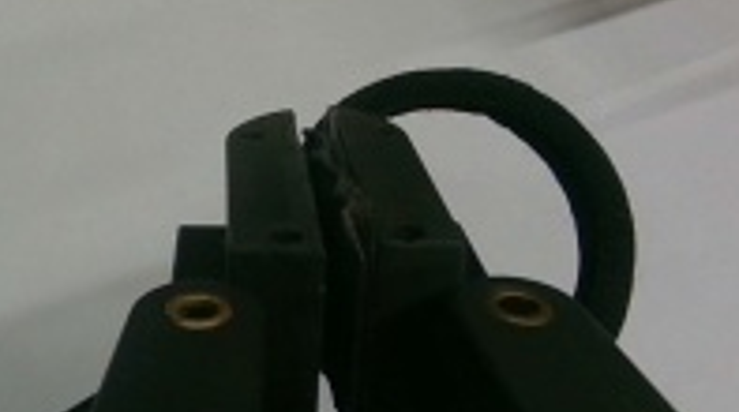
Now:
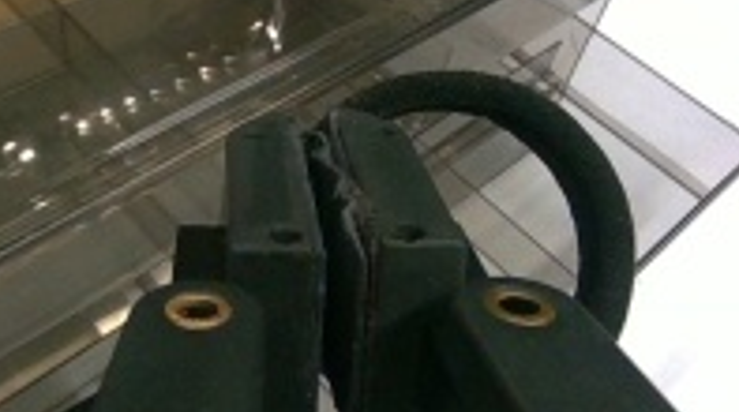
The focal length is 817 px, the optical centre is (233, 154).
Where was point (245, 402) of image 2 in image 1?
on the gripper
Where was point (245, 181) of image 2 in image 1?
on the gripper
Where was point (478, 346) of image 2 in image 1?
on the gripper
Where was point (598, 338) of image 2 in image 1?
on the gripper
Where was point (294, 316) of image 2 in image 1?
on the gripper
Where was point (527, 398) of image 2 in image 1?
on the gripper
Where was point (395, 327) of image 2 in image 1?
on the gripper
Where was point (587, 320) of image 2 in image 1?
on the gripper
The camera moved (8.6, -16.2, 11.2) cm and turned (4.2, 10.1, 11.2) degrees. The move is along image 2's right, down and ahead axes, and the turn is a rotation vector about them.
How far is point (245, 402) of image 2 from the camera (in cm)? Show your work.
Same point in image 1: it moves with the camera, so can't triangulate
Depth by eye ≈ 6.2 cm
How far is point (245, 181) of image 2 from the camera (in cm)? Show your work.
Same point in image 1: it moves with the camera, so can't triangulate
Depth by eye ≈ 9.3 cm
